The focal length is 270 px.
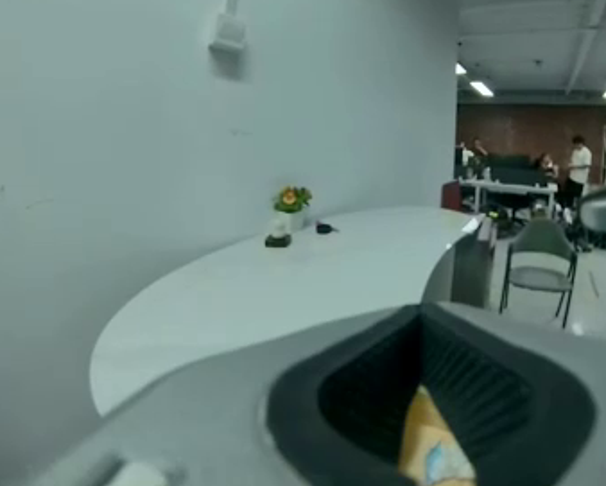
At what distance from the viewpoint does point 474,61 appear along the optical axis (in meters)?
2.82

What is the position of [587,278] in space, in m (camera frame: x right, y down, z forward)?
(2.632, 0.558, 1.731)

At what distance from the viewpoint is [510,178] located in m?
2.82

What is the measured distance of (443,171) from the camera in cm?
177.8

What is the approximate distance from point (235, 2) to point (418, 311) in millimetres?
870

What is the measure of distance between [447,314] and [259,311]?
1.513ft

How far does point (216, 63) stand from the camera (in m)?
0.64

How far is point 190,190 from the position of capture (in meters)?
0.72

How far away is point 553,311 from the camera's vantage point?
1557 mm

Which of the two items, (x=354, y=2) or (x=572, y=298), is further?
(x=572, y=298)

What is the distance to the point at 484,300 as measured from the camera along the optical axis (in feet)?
5.85

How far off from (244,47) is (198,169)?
0.36 m

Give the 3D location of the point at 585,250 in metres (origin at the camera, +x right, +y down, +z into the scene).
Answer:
(3.261, 0.322, 2.133)

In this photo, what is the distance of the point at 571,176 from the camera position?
9.764ft

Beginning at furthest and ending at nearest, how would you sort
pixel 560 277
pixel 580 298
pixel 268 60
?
pixel 580 298, pixel 560 277, pixel 268 60

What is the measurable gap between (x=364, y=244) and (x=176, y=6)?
0.80 metres

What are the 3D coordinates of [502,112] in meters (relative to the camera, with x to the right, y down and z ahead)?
(3.182, -2.077, 3.216)

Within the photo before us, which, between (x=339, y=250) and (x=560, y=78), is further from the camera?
(x=560, y=78)

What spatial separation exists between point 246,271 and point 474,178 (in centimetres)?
372.4

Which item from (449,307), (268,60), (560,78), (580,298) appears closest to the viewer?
(449,307)

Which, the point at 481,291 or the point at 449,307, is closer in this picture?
the point at 449,307

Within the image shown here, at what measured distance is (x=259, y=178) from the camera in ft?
2.75

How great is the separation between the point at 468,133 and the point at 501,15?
235.6 centimetres
